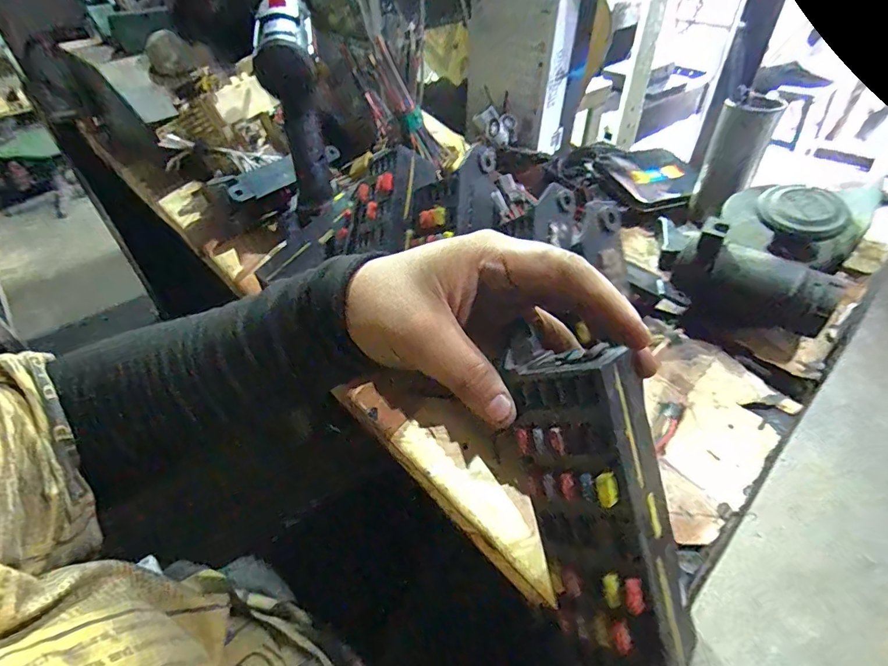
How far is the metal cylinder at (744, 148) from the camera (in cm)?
45.4
